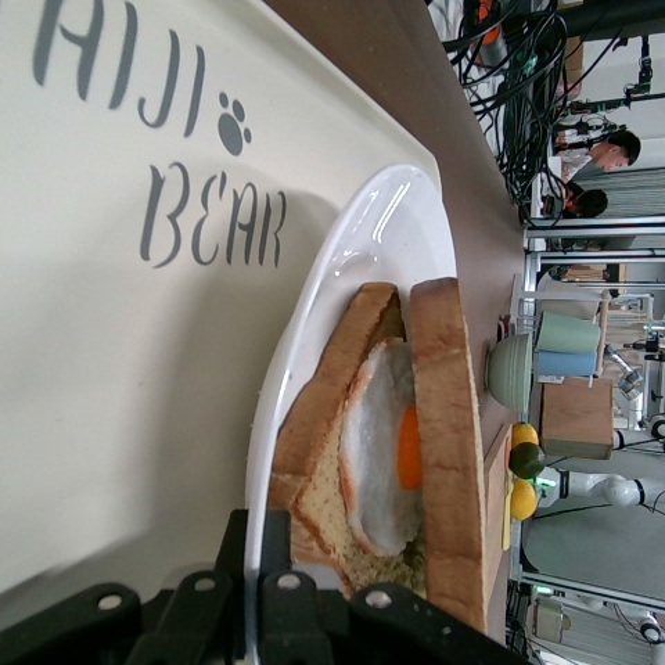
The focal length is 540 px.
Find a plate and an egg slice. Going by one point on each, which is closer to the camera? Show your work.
Plate: at (391, 236), depth ≈ 22.7 cm
Egg slice: at (385, 511), depth ≈ 20.4 cm
Depths: 20.4 < 22.7
Answer: egg slice
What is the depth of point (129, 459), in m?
0.147
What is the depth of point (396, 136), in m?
0.336
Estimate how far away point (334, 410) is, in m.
0.185
